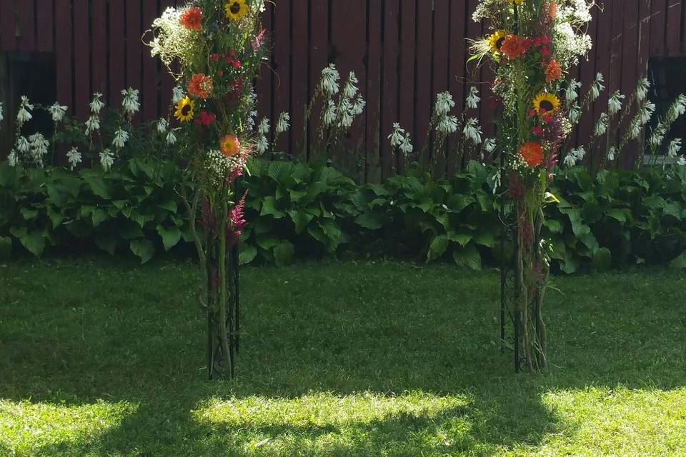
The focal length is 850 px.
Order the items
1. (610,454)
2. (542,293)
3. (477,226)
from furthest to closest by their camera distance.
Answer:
(477,226) → (542,293) → (610,454)

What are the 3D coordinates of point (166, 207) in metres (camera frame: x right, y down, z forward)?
(-1.44, -0.17, 6.99)

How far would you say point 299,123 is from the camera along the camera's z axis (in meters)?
8.38

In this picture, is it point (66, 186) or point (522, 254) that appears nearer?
point (522, 254)

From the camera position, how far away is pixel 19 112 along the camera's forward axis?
7375 mm

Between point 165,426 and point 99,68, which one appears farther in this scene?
point 99,68

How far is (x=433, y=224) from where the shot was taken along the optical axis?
726 centimetres

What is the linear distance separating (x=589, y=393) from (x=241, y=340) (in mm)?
2231

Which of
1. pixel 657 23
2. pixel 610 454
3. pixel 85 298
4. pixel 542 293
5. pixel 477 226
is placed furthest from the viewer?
pixel 657 23

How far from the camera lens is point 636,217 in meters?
7.60

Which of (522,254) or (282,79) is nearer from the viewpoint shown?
(522,254)

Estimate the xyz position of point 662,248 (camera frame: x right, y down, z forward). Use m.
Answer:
(2.85, 0.18, 7.62)

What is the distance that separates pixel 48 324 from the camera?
568 cm

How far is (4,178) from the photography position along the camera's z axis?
7211mm

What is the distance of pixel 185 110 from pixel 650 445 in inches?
113

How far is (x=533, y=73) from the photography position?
4.75 m

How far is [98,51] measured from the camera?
820cm

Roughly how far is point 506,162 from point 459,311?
1596mm

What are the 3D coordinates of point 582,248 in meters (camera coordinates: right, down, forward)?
(2.05, 0.17, 7.30)

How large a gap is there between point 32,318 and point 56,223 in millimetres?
1300

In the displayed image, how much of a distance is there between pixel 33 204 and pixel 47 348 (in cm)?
220

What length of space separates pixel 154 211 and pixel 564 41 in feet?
12.2

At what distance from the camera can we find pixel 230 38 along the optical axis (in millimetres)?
4586
